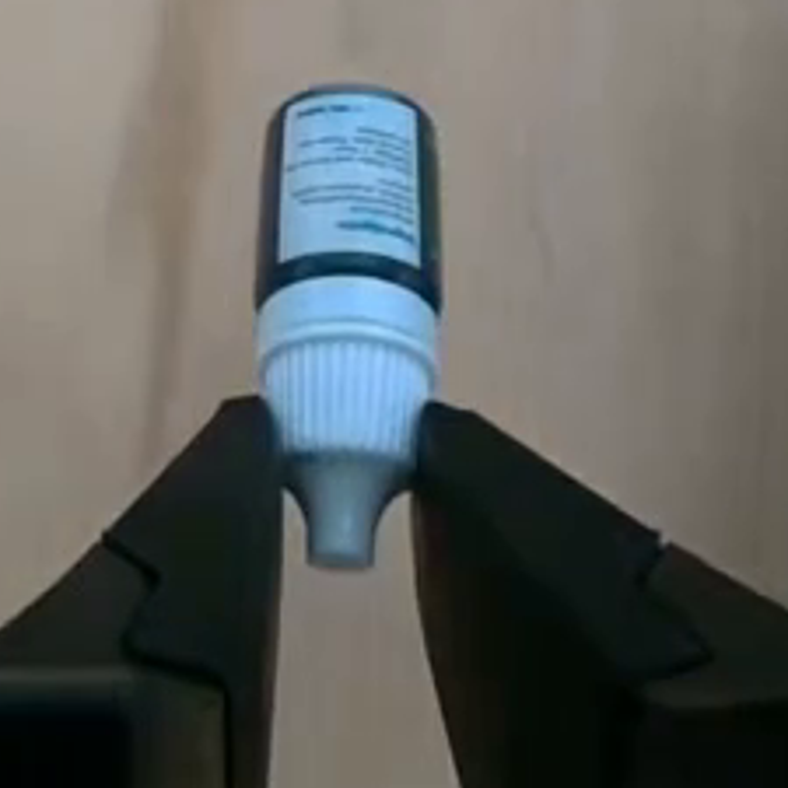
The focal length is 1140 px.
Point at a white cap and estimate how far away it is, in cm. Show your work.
Pixel: (344, 327)
Endpoints: (346, 278), (346, 569)
Span in pixels = 569 - 278 = 291 px
Actual span: about 2.7 cm
Depth = focal length * actual span / span in pixels = 1140 * 2.7 / 291 = 10.6 cm
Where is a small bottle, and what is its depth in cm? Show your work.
Pixel: (351, 225)
Endpoints: (257, 327), (436, 327)
Span in pixels = 436 - 257 = 179 px
Actual span: about 1.7 cm
Depth = focal length * actual span / span in pixels = 1140 * 1.7 / 179 = 10.8 cm
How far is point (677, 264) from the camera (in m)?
0.183
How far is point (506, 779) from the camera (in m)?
0.077
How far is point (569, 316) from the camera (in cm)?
18.1
